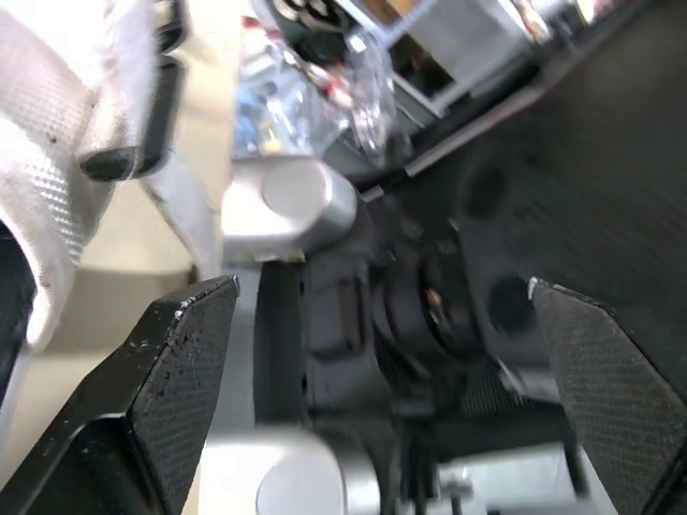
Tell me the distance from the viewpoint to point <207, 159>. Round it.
Estimated at 6 in.
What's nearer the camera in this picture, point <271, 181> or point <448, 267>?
Point <448, 267> is nearer the lens.
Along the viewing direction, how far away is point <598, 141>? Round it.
7 in from the camera.
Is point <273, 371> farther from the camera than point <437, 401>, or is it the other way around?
I'd go with point <273, 371>.
